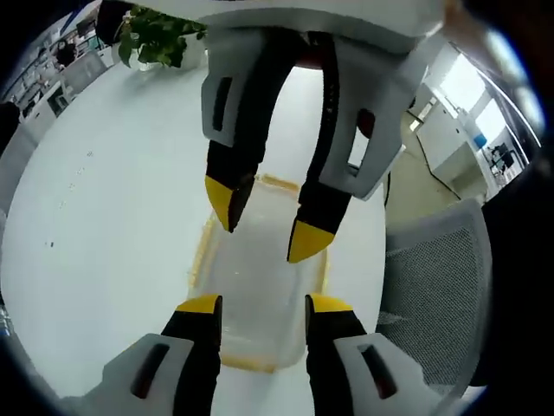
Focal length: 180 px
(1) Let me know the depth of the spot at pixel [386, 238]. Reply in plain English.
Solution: The image puts the spot at pixel [386, 238] at a depth of 10.8 inches.
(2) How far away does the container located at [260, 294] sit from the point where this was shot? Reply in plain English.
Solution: Looking through the camera, the container located at [260, 294] is about 8.0 inches away.
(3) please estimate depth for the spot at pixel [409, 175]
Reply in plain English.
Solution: The camera's distance to the spot at pixel [409, 175] comes out to 61.1 inches.
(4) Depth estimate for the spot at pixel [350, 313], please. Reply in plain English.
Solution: The depth at the spot at pixel [350, 313] is 3.0 inches.
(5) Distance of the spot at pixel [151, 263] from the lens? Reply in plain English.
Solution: The distance from the camera to the spot at pixel [151, 263] is 7.6 inches.
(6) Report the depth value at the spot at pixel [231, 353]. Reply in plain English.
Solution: The spot at pixel [231, 353] appears at a camera distance of 6.5 inches.
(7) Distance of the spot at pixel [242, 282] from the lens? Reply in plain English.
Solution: The range from the camera to the spot at pixel [242, 282] is 8.1 inches.
